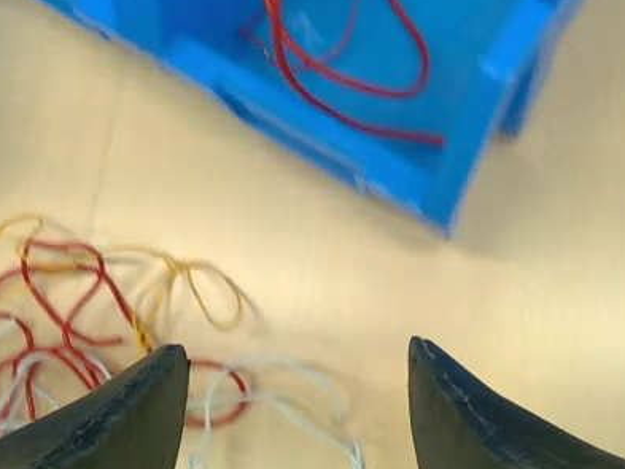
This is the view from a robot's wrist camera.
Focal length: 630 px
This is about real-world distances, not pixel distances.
The Euclidean distance from the spot at pixel (376, 86) to the spot at pixel (283, 156) measures 5.5 centimetres.
Measured from the camera, the spot at pixel (376, 86) is 30.2 centimetres away.
The camera sees the spot at pixel (69, 42) at a depth of 34.7 centimetres.
